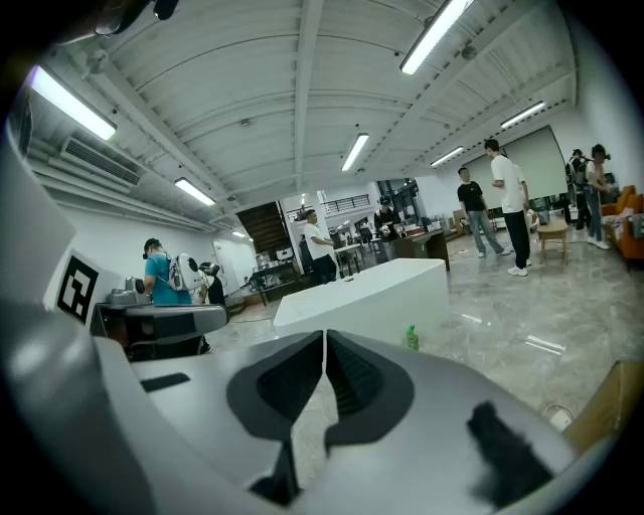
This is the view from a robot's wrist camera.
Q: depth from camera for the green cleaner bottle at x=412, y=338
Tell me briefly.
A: Depth: 99.4 centimeters.
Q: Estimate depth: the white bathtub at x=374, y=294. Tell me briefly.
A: 100.5 centimeters from the camera.
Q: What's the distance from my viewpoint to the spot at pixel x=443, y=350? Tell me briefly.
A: Estimated at 85.9 centimeters.
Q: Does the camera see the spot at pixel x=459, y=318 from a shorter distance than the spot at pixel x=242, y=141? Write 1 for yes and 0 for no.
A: 1
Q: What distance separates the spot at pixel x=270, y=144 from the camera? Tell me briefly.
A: Estimated at 220.0 centimeters.
